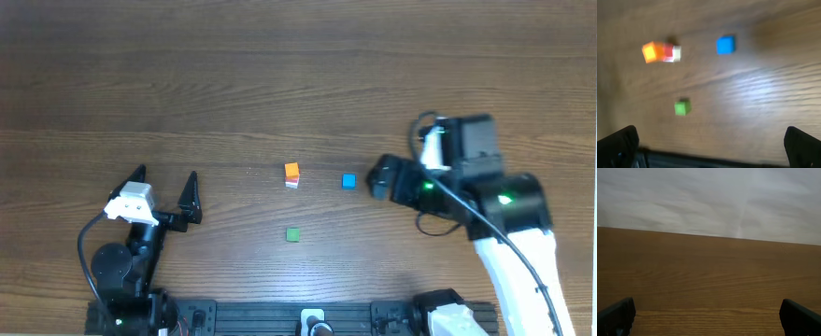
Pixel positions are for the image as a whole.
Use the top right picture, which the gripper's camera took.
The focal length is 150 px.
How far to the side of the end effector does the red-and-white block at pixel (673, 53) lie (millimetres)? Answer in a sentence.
Laterally, the red-and-white block at pixel (673, 53) lies away from the gripper tips by 82 mm left.
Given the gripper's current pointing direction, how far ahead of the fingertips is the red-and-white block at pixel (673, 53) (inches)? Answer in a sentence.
The remaining forward travel before the fingers are even with the red-and-white block at pixel (673, 53) is 9.3 in.
